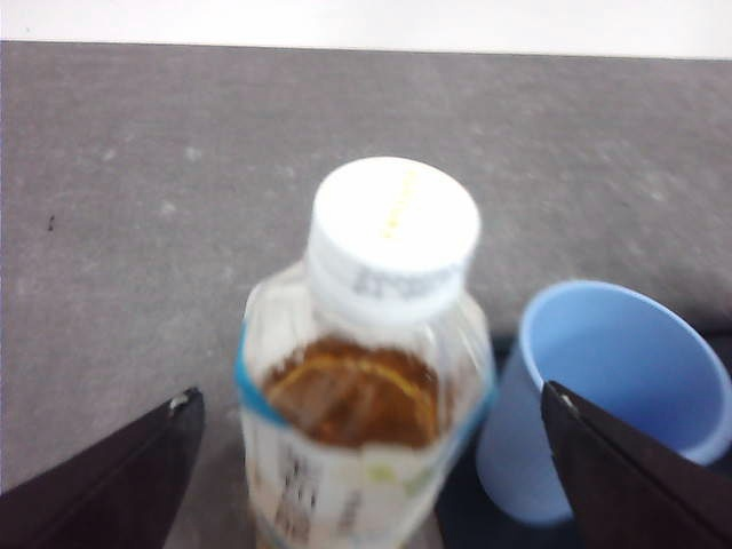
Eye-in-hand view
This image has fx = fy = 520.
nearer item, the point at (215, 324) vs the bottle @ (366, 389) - The bottle @ (366, 389).
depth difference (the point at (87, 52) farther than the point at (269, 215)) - 13 cm.
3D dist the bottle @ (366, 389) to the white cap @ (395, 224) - 4 cm.
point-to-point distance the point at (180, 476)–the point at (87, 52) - 55 cm.
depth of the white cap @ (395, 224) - 10 cm.
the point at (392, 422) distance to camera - 12 cm.
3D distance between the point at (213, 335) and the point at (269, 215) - 12 cm.
